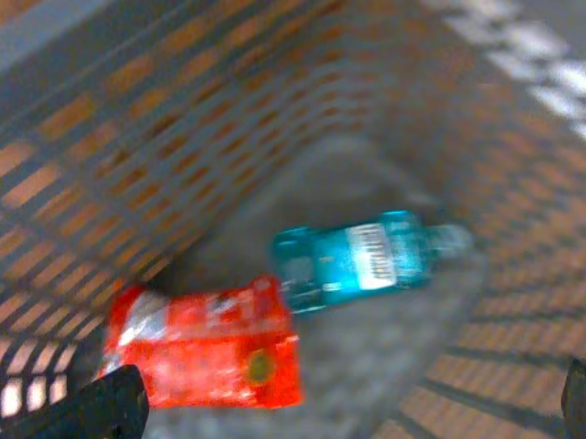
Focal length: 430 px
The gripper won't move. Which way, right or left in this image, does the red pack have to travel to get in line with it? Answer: Right
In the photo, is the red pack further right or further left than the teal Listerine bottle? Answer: Left
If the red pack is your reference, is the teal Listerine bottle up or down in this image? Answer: Up
